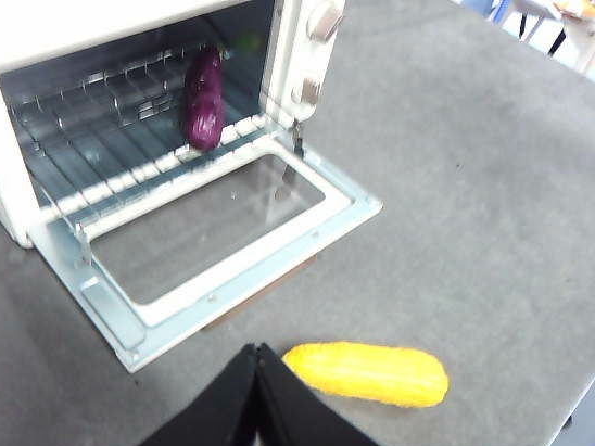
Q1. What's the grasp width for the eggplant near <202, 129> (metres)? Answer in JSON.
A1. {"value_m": 0.035}

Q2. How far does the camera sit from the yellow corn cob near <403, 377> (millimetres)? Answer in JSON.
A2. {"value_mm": 390}

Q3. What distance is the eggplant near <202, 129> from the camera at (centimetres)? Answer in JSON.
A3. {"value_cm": 48.2}

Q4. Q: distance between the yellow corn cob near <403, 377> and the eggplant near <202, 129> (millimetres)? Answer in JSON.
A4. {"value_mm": 292}

